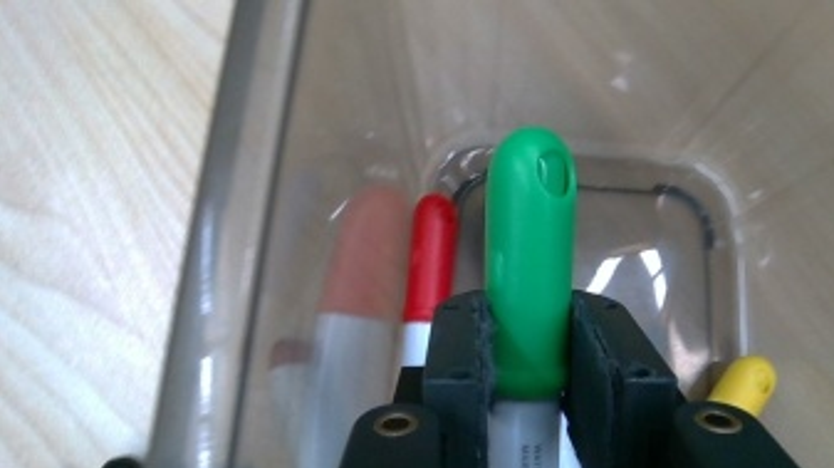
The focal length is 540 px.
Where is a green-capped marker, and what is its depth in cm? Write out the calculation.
Location: (530, 179)
Endpoints: (530, 130), (530, 399)
Apparent size = 399 - 130 = 269 px
Physical size: about 5.2 cm
Distance from the camera = focal length * physical size / apparent size = 540 * 5.2 / 269 = 10.4 cm
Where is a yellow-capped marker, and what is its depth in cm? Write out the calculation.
Location: (743, 390)
Endpoints: (727, 374), (769, 395)
Apparent size = sqrt((769 - 727)^2 + (395 - 374)^2) = 47 px
Physical size: about 1.5 cm
Distance from the camera = focal length * physical size / apparent size = 540 * 1.5 / 47 = 17.2 cm
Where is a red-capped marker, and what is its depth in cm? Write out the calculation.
Location: (434, 251)
Endpoints: (409, 278), (451, 283)
Apparent size = sqrt((451 - 409)^2 + (283 - 278)^2) = 42 px
Physical size: about 1.4 cm
Distance from the camera = focal length * physical size / apparent size = 540 * 1.4 / 42 = 18.0 cm
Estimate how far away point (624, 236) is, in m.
0.210
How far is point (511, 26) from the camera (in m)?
0.206
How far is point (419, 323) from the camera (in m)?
0.178
